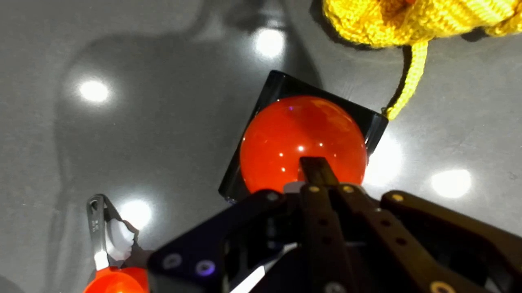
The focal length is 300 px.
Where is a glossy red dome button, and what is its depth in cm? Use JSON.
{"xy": [303, 127], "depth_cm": 18.9}
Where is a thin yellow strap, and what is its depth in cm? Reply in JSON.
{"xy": [419, 48], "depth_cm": 27.0}
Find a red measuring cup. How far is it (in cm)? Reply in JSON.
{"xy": [116, 280], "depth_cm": 29.4}
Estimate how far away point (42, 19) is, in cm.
32.2
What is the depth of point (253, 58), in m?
0.302
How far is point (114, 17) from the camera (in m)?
0.314
